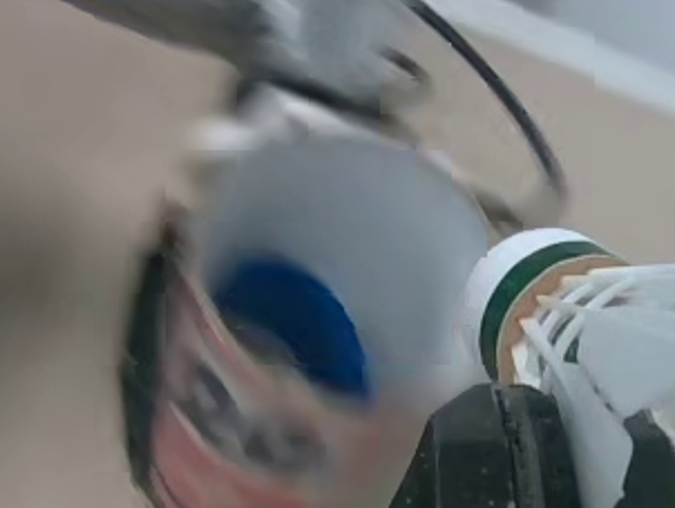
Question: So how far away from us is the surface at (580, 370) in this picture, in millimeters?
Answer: 90

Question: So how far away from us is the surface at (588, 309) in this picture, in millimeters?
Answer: 99

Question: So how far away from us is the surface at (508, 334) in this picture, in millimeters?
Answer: 111

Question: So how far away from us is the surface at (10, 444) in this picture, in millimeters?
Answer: 279

